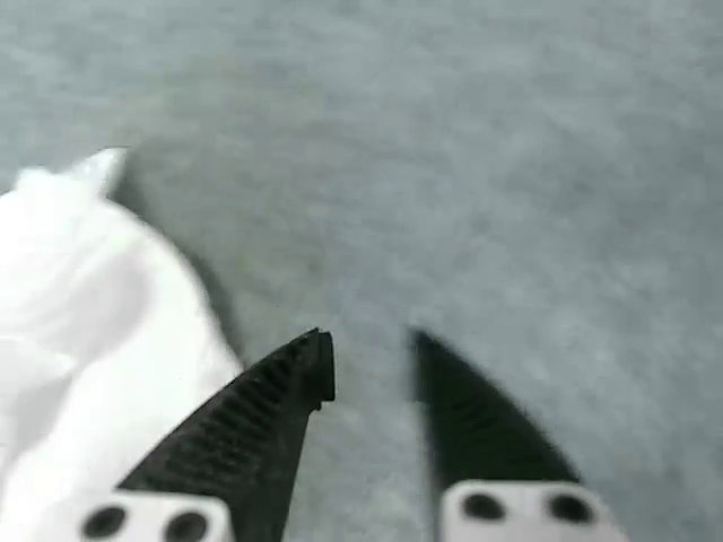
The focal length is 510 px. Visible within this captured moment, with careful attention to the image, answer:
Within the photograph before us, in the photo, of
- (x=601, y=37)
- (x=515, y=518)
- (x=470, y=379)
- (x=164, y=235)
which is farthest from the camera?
(x=164, y=235)

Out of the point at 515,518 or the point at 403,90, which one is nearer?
the point at 515,518

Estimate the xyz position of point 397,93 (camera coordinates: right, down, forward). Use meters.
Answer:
(0.017, -0.070, 0.210)

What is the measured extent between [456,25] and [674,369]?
0.169m

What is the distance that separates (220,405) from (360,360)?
13.4 cm

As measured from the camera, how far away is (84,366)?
0.228 metres

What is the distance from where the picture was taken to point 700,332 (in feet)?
0.701

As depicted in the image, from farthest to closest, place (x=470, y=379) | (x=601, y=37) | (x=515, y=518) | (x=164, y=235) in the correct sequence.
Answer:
(x=164, y=235) → (x=601, y=37) → (x=470, y=379) → (x=515, y=518)

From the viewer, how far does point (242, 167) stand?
222 millimetres

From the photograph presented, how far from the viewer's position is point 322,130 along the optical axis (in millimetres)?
216

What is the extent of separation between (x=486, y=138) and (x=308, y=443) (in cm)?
15.8

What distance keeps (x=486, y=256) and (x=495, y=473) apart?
14.5 cm

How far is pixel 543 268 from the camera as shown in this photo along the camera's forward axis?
21.6 cm

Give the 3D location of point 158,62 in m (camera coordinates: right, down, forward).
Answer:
(-0.083, -0.085, 0.218)

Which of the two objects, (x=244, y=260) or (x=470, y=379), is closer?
(x=470, y=379)

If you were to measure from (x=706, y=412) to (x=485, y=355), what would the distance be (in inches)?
3.78

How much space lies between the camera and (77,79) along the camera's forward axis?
223mm

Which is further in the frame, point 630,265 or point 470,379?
point 630,265

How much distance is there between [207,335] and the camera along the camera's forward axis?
22.6cm

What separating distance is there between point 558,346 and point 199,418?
17.0cm

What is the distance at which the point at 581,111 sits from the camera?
20.4 cm

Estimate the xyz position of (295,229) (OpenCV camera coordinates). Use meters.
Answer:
(-0.026, -0.015, 0.224)

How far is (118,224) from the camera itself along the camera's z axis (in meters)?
0.222
